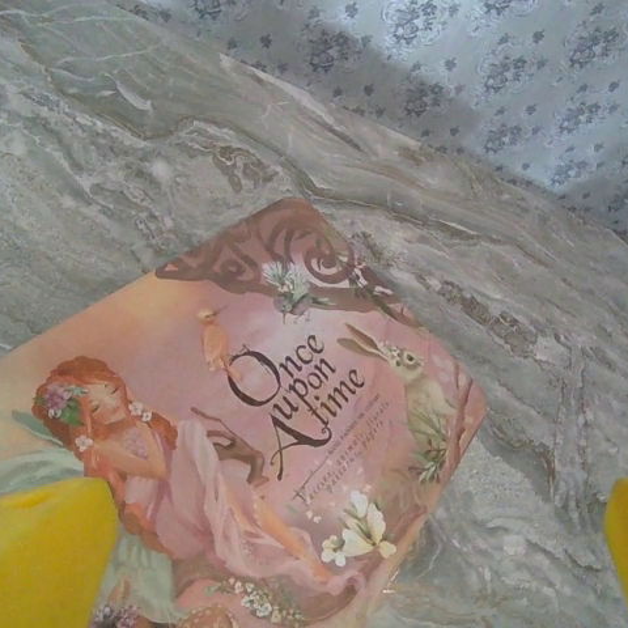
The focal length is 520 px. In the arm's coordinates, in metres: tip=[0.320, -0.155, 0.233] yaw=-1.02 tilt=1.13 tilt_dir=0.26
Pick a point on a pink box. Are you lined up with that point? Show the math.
Pink box: at (254, 393)
Spot straight below the gripper: (177, 584)
Error right in the image ≈ 0.019 m
Error up in the image ≈ 0.081 m
Image right, in the arm's axes = (cos(yaw), sin(yaw)) = (cos(-1.02), sin(-1.02)) = (0.523, -0.852)
Image up, in the arm's axes = (-sin(yaw), cos(yaw)) = (0.852, 0.523)
Move = error right × image right + error up × image up = 0.019 × (0.523, -0.852) + 0.081 × (0.852, 0.523) = (0.079, 0.026) m
Target = tip + move = (0.320, -0.155) + (0.079, 0.026) = (0.399, -0.129) m
Length of the move = √(0.079² + 0.026²) = 0.083 m
Lined up (within 0.02 m)? 0.083 ≥ 0.02, so no
